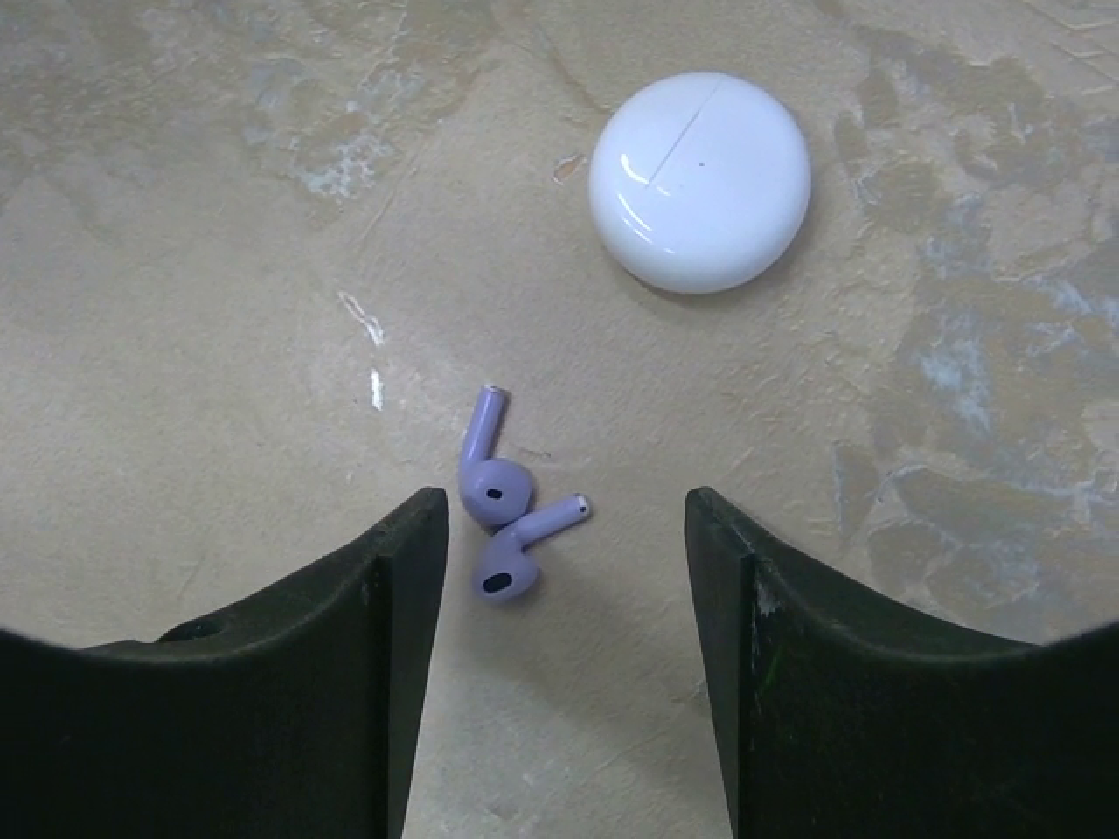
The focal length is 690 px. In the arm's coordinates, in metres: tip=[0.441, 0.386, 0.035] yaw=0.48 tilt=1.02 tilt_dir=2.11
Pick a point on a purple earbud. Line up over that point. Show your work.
Purple earbud: pixel (507, 572)
Going straight down, the gripper lands at: (570, 502)
Error right in the picture ≈ -0.014 m
Error up in the picture ≈ -0.015 m
Picture right, in the arm's axes = (cos(yaw), sin(yaw)) = (cos(0.48), sin(0.48)) = (0.887, 0.462)
Picture up, in the arm's axes = (-sin(yaw), cos(yaw)) = (-0.462, 0.887)
Move = error right * picture right + error up * picture up = -0.014 * (0.887, 0.462) + (-0.015) * (-0.462, 0.887) = (-0.005, -0.020) m
New position = tip + move = (0.441, 0.386) + (-0.005, -0.020) = (0.436, 0.366) m
Length of the move = sqrt((-0.005)^2 + (-0.020)^2) = 0.021 m
Lined up already (within 0.02 m)? 0.021 >= 0.02, so no
